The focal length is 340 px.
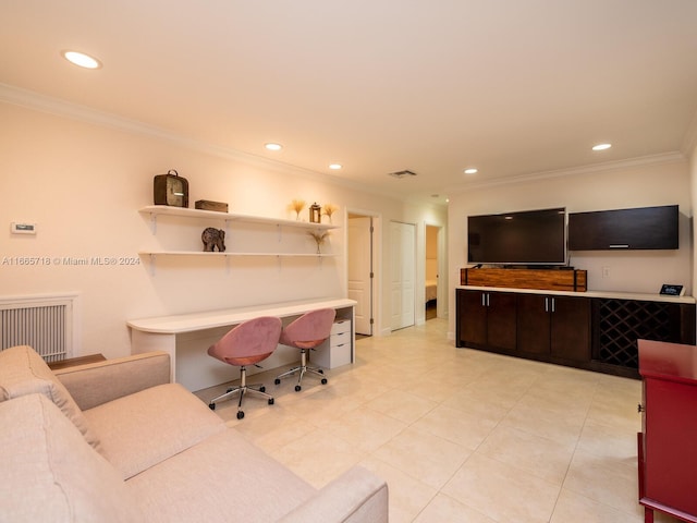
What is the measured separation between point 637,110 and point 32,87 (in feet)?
14.7

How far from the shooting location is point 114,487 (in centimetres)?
90

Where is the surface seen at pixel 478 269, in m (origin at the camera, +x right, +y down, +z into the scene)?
(1.86, 0.12, 4.82)

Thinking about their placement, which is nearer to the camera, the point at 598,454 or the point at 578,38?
the point at 578,38

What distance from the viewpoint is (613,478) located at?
80.4 inches

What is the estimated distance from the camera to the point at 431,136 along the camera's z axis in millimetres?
3197

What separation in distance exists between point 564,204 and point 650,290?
1.37 meters

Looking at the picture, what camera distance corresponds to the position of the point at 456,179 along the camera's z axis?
4848 millimetres

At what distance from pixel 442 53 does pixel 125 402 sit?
2679mm

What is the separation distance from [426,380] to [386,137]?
2.54 m

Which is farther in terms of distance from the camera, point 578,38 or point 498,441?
point 498,441

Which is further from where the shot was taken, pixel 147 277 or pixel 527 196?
pixel 527 196

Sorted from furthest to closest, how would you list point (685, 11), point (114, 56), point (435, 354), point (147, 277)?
1. point (435, 354)
2. point (147, 277)
3. point (114, 56)
4. point (685, 11)

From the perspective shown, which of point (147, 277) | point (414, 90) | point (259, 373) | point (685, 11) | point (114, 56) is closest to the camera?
point (685, 11)

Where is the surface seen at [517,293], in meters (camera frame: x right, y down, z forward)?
(2.20, 0.42, 4.39)

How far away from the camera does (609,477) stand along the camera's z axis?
6.74 feet

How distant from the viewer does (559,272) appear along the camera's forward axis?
4.15 meters

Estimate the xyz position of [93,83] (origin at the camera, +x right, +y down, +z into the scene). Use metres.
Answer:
(-1.72, -1.20, 2.27)

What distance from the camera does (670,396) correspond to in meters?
1.58

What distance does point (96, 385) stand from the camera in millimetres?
1959

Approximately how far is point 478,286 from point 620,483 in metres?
2.98

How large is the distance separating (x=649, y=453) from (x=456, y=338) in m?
3.32

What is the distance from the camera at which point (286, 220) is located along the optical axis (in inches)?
152
